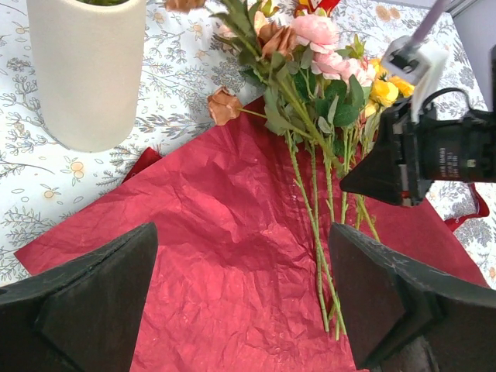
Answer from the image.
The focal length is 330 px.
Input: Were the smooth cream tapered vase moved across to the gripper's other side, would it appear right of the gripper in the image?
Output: yes
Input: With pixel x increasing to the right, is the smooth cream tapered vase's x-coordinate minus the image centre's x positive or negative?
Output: negative
